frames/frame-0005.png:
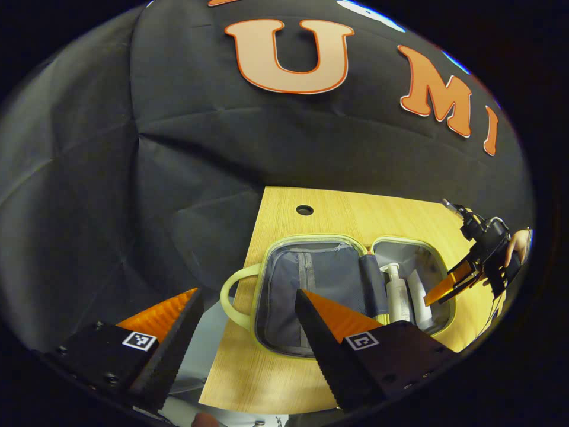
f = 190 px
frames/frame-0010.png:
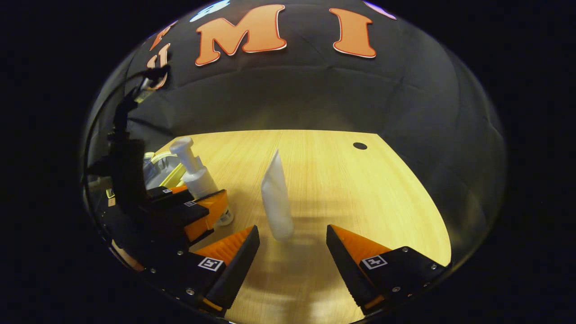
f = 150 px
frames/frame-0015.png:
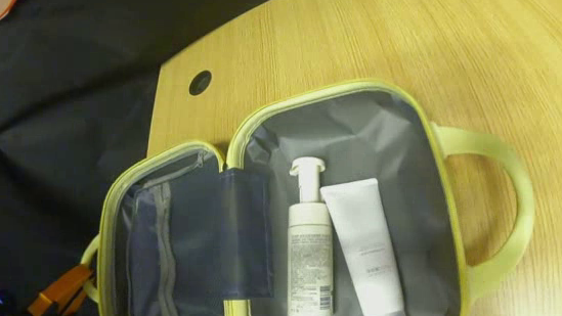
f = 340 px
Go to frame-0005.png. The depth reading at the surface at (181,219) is 65.6 centimetres.
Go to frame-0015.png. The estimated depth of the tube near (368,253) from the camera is 27.8 centimetres.
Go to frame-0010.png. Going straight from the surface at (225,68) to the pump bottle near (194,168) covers 49.3 centimetres.
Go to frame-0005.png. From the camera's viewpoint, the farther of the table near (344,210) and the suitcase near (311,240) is the table.
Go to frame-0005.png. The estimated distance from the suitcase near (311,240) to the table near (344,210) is 25.6 centimetres.
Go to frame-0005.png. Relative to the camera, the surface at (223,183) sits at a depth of 68.1 centimetres.
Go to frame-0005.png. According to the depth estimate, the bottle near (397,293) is 33.1 centimetres from the camera.
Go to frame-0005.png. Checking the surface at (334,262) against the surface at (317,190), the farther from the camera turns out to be the surface at (317,190).
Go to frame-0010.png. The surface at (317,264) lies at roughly 17.6 centimetres from the camera.
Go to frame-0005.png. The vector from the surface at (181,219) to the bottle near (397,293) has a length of 75.1 centimetres.
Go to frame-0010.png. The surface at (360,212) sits 25.9 centimetres from the camera.
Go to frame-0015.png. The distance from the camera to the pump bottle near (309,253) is 30.0 centimetres.
